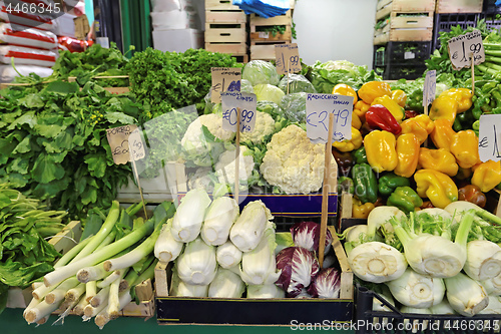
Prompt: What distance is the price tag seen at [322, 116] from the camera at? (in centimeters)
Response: The price tag seen at [322, 116] sits about 105.8 centimeters away.

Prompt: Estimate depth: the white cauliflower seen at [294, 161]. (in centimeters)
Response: Approximately 120.3 centimeters.

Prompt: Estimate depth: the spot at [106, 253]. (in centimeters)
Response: Somewhere near 108.7 centimeters.

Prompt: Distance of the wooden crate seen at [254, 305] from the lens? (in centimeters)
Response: I'd estimate 101.9 centimeters.

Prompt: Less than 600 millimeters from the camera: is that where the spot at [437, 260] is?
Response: No.

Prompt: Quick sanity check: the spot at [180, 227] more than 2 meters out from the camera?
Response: No.

